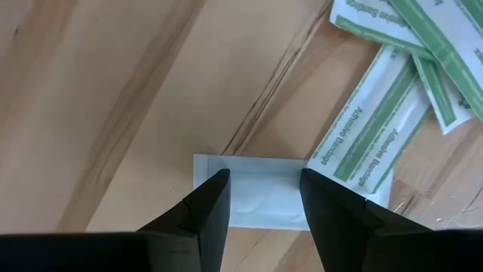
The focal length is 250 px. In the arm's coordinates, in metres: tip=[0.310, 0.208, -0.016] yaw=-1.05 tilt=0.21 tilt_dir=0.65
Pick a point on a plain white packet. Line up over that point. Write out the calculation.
Plain white packet: pixel (256, 198)
Where the gripper would land: (269, 176)
Error right in the picture: about -0.005 m
Error up in the picture: about -0.011 m
Picture right, in the arm's axes = (cos(yaw), sin(yaw)) = (cos(-1.05), sin(-1.05)) = (0.498, -0.867)
Picture up, in the arm's axes = (-sin(yaw), cos(yaw)) = (0.867, 0.498)
Move = error right * picture right + error up * picture up = -0.005 * (0.498, -0.867) + (-0.011) * (0.867, 0.498) = (-0.012, -0.001) m
New position = tip + move = (0.310, 0.208) + (-0.012, -0.001) = (0.298, 0.207) m
Distance to move = sqrt((-0.012)^2 + (-0.001)^2) = 0.012 m
Lined up before moving (within 0.02 m)? 0.012 < 0.02, so yes
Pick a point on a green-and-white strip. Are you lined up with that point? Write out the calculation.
Green-and-white strip: pixel (362, 143)
Where the gripper would land: (269, 176)
Error right in the picture: about 0.045 m
Error up in the picture: about 0.014 m
Picture right, in the arm's axes = (cos(yaw), sin(yaw)) = (cos(-1.05), sin(-1.05)) = (0.498, -0.867)
Picture up, in the arm's axes = (-sin(yaw), cos(yaw)) = (0.867, 0.498)
Move = error right * picture right + error up * picture up = 0.045 * (0.498, -0.867) + 0.014 * (0.867, 0.498) = (0.035, -0.032) m
New position = tip + move = (0.310, 0.208) + (0.035, -0.032) = (0.345, 0.176) m
Distance to move = sqrt(0.035^2 + (-0.032)^2) = 0.047 m
Lined up (within 0.02 m)? 0.047 >= 0.02, so no
